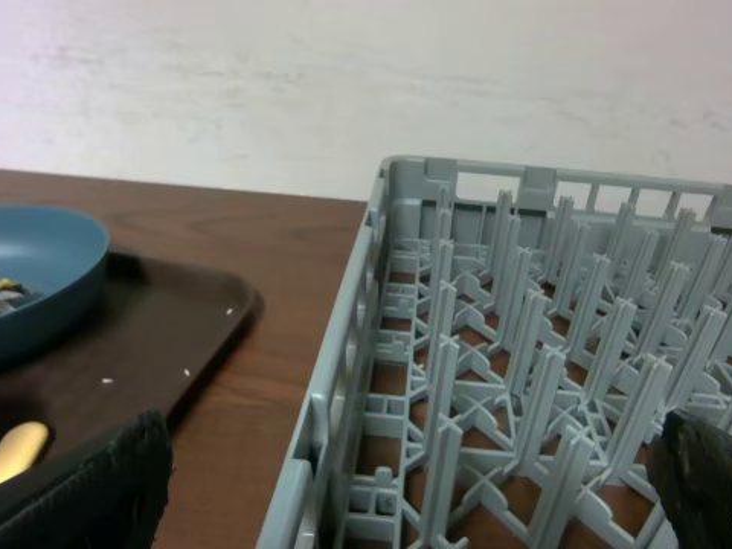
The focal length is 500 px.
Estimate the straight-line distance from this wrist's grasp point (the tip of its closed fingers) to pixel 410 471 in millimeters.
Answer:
198

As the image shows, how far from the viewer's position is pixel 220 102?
582mm

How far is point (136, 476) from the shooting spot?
8.9 cm

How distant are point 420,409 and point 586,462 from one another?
130 millimetres

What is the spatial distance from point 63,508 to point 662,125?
0.620 meters

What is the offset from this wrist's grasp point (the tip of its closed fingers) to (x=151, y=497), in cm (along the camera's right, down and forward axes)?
(-4.7, 0.7, -0.1)

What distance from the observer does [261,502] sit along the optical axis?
26.9cm

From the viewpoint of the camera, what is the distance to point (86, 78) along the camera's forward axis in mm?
590

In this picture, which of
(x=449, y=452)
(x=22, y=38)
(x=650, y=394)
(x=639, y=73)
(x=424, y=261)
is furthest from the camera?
(x=22, y=38)

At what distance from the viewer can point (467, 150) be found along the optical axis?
22.44 inches

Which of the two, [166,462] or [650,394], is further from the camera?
[650,394]

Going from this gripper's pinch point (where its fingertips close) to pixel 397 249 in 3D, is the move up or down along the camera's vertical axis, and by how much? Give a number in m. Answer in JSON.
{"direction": "up", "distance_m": 0.059}

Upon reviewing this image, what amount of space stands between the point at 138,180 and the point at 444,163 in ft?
1.334

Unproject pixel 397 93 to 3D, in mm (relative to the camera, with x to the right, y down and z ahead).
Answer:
(36, -201, 549)

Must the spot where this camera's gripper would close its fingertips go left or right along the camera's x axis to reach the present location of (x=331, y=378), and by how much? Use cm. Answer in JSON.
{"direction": "left", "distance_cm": 2.1}

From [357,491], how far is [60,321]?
242 mm

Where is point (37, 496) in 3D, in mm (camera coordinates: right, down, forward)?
(-45, 31, 72)

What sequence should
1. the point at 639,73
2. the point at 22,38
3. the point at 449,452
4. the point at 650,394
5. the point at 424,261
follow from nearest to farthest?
the point at 449,452 < the point at 650,394 < the point at 424,261 < the point at 639,73 < the point at 22,38

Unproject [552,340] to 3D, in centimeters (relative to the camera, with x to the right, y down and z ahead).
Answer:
(14.5, 5.1, 37.2)

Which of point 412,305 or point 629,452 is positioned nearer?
point 629,452

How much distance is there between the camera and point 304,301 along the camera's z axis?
43.3cm

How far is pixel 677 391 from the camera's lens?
0.300 meters

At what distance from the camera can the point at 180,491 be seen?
0.274 meters

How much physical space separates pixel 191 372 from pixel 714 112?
0.582m

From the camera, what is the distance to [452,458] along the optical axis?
203 mm

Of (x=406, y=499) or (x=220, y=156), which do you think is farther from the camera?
(x=220, y=156)

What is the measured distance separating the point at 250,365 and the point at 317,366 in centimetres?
16.3
